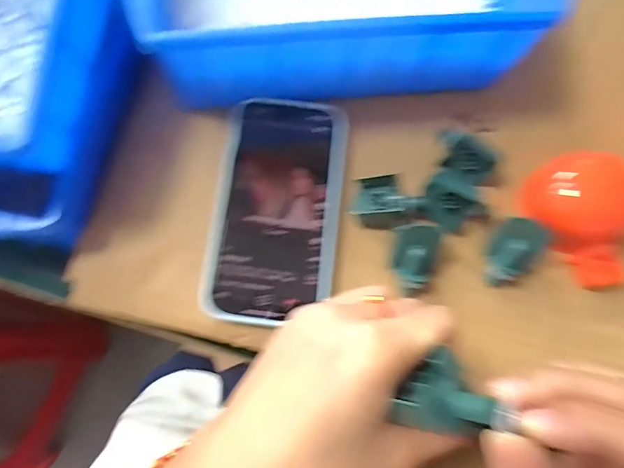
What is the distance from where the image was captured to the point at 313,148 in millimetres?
263

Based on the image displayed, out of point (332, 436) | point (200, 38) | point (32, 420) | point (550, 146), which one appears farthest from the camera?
point (32, 420)

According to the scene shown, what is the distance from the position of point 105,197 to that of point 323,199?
14.7cm

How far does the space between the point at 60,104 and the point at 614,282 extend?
356 mm

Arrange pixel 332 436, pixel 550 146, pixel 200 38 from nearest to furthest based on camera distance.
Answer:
pixel 332 436, pixel 200 38, pixel 550 146

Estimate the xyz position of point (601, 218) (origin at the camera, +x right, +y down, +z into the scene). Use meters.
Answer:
(0.177, -0.009, 0.250)

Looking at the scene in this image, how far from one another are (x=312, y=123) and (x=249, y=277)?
11.2 centimetres

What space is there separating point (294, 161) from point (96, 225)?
137 millimetres

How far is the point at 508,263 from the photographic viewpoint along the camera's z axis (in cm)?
24.5

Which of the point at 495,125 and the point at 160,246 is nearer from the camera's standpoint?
the point at 160,246

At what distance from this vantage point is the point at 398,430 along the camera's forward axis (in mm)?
152

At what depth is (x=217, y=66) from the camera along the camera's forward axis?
0.782ft

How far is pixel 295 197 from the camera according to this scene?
25.3 centimetres

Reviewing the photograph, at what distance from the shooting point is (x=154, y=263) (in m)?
0.24

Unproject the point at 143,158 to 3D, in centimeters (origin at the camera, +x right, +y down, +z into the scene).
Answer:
(-11.8, -5.2, 26.6)

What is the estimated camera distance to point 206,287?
0.24 meters

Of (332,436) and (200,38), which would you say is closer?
(332,436)

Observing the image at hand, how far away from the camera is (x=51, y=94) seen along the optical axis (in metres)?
0.22

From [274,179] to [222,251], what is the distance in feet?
0.19

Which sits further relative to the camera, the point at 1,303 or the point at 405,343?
the point at 1,303

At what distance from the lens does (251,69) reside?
247 millimetres

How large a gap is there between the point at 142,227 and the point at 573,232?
27.3 cm

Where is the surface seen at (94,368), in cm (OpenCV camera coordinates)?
(-52.5, 32.4, 90.8)
